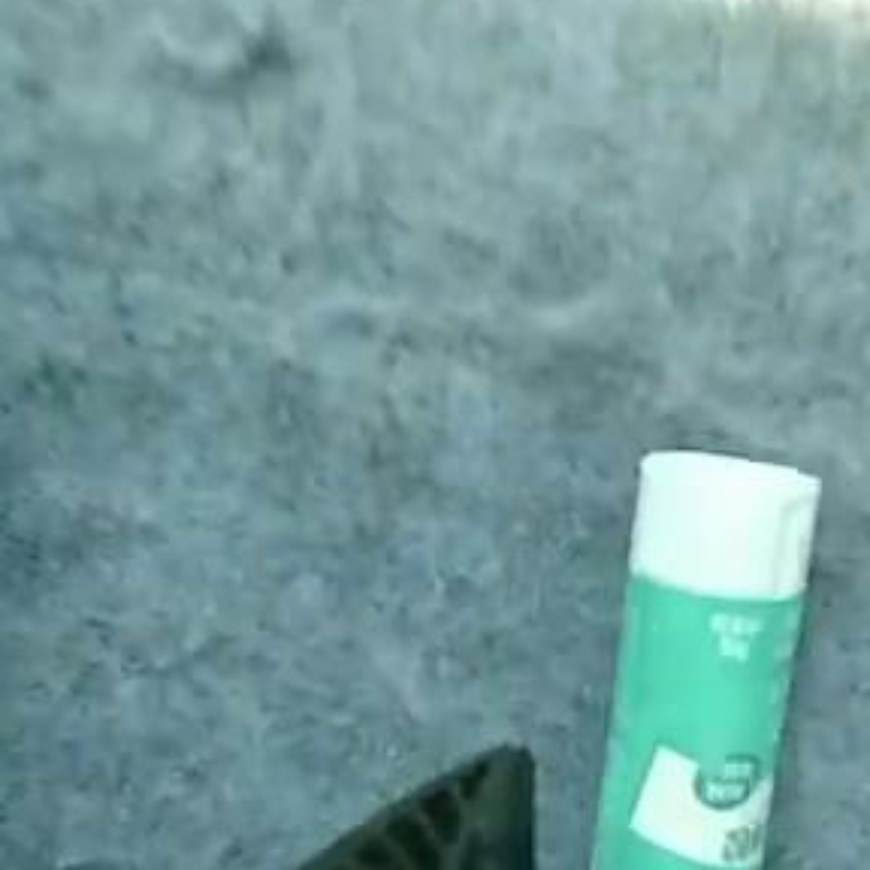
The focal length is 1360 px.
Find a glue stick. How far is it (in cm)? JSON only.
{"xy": [720, 533], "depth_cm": 14.9}
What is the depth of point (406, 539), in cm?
17.1
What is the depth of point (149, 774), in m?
0.18
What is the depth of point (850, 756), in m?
0.17
